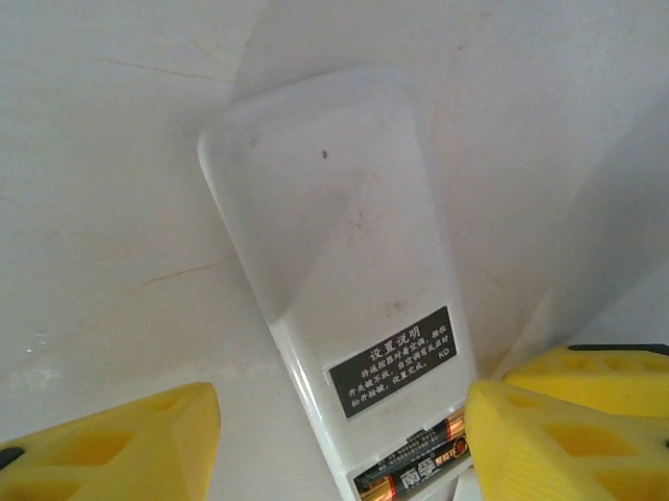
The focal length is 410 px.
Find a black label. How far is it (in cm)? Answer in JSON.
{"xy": [370, 376], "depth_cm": 10.7}
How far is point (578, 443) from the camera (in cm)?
7.1
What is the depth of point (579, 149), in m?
0.145
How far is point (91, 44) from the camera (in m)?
0.082
